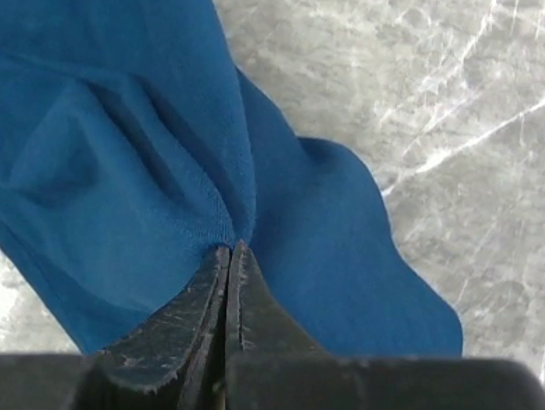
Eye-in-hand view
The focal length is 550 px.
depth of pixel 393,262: 0.32 m
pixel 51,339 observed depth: 0.32 m
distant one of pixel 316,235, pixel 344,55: pixel 344,55
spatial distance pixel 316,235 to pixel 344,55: 0.12 m
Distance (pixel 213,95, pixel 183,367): 0.20 m
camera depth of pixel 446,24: 0.36 m
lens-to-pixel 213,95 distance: 0.25 m
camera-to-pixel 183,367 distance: 0.07 m
